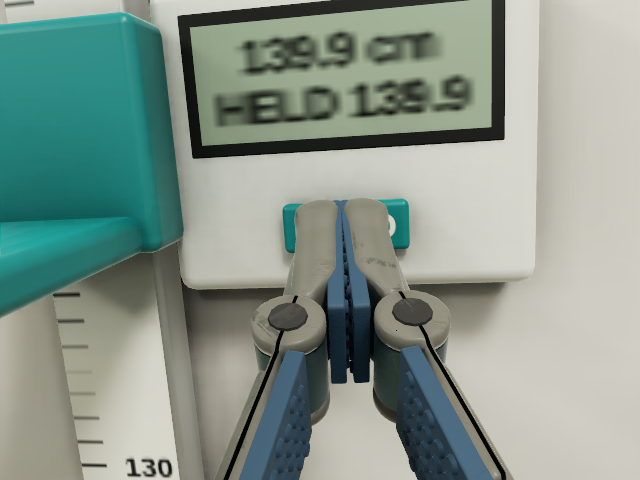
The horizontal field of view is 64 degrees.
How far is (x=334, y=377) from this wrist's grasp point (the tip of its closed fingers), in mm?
32

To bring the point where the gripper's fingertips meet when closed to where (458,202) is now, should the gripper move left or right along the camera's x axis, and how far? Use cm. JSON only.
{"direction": "right", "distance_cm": 3.7}

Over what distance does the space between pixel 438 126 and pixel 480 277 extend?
0.163 ft

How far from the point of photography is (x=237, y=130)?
6.43 inches

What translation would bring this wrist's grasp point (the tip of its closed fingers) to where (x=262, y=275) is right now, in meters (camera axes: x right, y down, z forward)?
(-0.026, 0.006, 0.037)

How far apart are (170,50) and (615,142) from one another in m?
0.150

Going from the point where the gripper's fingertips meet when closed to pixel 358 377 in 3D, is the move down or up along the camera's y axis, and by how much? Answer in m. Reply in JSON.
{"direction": "down", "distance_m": 0.025}

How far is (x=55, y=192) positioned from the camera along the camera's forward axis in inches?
6.11

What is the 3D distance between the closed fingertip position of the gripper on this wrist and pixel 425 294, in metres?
0.035

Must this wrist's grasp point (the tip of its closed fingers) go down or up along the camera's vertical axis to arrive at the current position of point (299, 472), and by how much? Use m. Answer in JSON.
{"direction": "down", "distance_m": 0.038}

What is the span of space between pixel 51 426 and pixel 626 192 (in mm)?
249

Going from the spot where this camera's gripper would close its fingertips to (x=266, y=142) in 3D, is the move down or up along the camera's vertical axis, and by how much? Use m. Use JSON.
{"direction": "up", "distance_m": 0.037}

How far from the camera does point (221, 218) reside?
0.561 ft

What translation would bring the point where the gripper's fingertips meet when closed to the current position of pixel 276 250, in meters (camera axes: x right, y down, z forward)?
(-0.021, -0.003, 0.035)

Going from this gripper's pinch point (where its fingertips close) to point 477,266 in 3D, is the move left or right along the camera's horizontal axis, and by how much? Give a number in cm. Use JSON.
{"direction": "right", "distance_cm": 4.4}

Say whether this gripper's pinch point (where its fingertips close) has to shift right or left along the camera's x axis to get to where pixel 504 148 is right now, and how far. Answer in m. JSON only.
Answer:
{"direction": "right", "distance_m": 0.049}

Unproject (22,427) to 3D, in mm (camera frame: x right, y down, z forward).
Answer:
(-132, 83, 228)

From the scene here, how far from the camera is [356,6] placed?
0.499 feet

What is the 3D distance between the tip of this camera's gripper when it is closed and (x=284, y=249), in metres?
0.039

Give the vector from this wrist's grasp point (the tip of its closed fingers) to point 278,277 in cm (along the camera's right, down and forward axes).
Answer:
(-2.0, 0.6, 3.7)
